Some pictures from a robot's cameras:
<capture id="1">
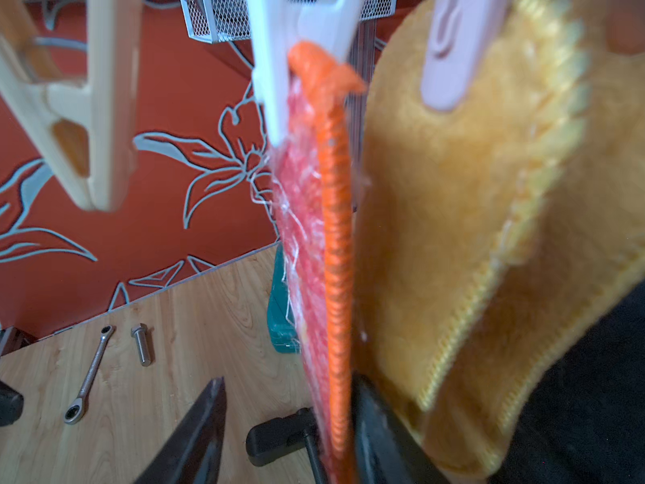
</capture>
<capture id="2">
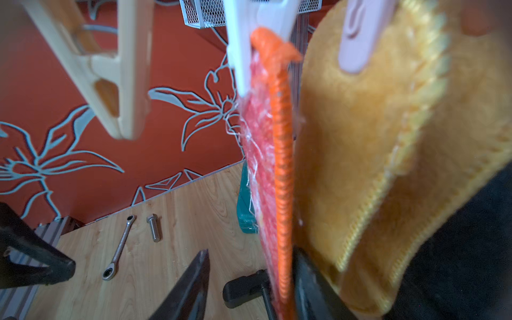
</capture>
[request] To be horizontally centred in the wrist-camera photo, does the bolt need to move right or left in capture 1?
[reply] Right
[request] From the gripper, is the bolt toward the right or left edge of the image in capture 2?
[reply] Left
